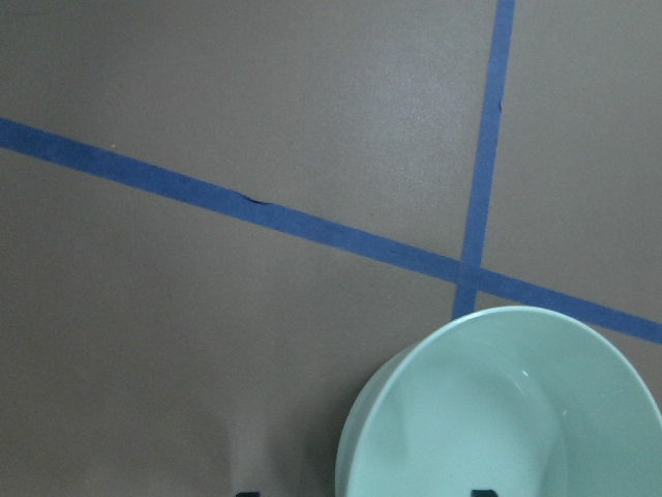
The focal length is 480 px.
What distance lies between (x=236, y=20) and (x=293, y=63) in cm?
2.8

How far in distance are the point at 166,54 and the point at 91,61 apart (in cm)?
2.6

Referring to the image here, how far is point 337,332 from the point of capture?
18.4 centimetres

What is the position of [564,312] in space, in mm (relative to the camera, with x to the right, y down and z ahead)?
(104, 27, 214)

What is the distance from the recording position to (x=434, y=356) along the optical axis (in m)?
0.182

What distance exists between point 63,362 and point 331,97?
0.140 meters

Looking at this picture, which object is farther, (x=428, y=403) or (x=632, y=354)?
(x=632, y=354)

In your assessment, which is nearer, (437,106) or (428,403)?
(428,403)

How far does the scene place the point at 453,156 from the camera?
21.1cm

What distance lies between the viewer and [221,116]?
18.5 cm

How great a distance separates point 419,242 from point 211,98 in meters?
0.101

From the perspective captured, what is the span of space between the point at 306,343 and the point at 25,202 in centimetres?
10.9

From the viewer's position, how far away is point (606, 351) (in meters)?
0.165

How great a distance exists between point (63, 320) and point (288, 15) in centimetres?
14.6

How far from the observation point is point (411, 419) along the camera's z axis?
180 mm

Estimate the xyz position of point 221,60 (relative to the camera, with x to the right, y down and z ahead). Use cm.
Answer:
(-4.3, -7.5, 18.9)

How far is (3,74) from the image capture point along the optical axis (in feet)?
0.545

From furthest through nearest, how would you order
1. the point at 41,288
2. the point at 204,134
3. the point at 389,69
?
1. the point at 389,69
2. the point at 204,134
3. the point at 41,288

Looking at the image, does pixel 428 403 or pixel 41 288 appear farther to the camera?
pixel 428 403

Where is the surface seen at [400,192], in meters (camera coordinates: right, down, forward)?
(0.029, -0.025, 0.201)

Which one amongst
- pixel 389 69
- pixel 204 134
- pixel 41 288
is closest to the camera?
pixel 41 288

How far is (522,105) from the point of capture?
0.226m

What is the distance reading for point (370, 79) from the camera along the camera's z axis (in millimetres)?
206
